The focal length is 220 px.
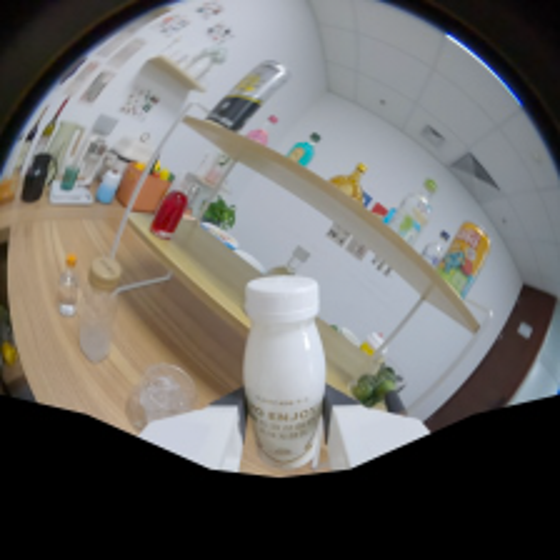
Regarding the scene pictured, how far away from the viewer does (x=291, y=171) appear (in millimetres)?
198

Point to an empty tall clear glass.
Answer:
(96,328)

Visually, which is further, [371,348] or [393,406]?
[371,348]

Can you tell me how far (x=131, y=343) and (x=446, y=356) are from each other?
9.090 feet

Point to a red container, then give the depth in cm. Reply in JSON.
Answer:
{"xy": [171, 213], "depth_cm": 25.8}

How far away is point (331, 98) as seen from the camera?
1.712 metres

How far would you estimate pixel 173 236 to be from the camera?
0.307 meters

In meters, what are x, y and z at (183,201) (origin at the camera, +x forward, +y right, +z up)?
(0.261, -0.130, 0.109)

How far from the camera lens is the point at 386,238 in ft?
0.615

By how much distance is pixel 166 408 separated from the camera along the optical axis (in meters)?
0.166

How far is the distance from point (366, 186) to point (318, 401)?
7.024 feet

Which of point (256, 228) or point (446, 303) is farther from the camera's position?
point (256, 228)

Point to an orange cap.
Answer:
(71,261)

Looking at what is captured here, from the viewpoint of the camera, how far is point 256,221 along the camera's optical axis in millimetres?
2113

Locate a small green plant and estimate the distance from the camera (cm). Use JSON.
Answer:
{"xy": [221, 213], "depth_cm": 141.8}

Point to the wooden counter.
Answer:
(51, 363)

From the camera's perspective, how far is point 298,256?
23.8 centimetres

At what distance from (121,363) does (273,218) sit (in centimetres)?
198.5

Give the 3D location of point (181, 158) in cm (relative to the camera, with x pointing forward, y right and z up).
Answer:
(108.7, -60.8, 75.6)

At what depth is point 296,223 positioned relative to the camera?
79.87 inches

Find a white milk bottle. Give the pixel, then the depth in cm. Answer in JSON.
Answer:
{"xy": [281, 363], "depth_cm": 8.9}

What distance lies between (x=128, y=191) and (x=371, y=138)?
217.0cm
